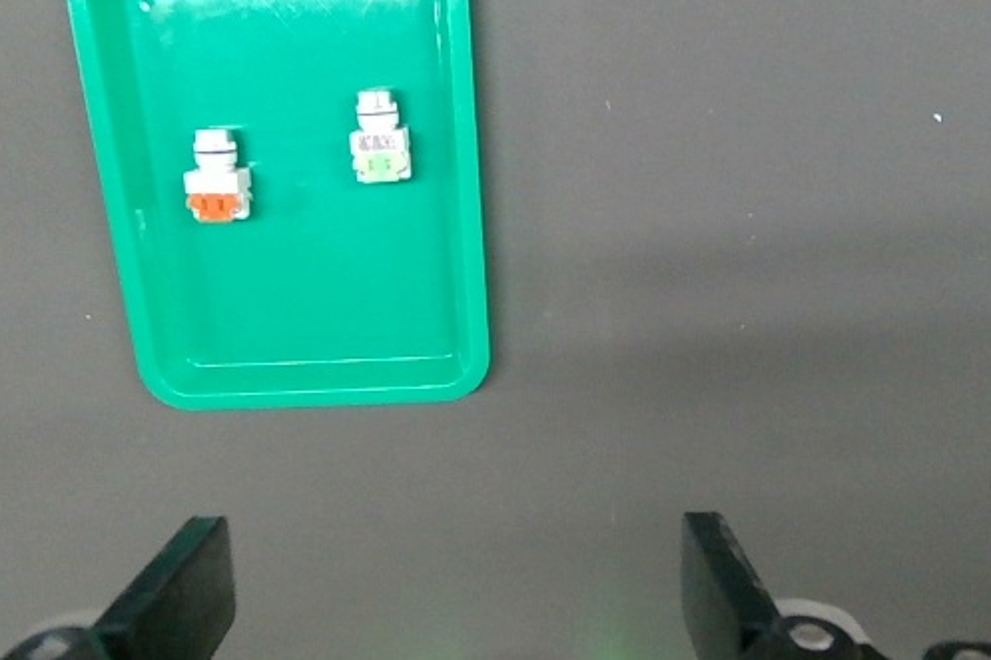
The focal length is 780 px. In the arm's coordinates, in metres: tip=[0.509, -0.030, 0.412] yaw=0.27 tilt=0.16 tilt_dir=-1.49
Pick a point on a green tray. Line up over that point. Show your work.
Green tray: pixel (339, 296)
Going straight down, the gripper lands at: (511, 220)
Gap right in the image ≈ -0.131 m
Gap up in the image ≈ -0.056 m
Image right, in the arm's axes = (cos(yaw), sin(yaw)) = (cos(0.27), sin(0.27)) = (0.964, 0.267)
Image up, in the arm's axes = (-sin(yaw), cos(yaw)) = (-0.267, 0.964)
Move = gap right × image right + gap up × image up = -0.131 × (0.964, 0.267) + (-0.056) × (-0.267, 0.964) = (-0.111, -0.089) m
Goal = tip + move = (0.509, -0.030) + (-0.111, -0.089) = (0.398, -0.119) m
Length of the move = √((-0.111)² + (-0.089)²) = 0.142 m
Lined up already (within 0.02 m)? 0.142 ≥ 0.02, so no
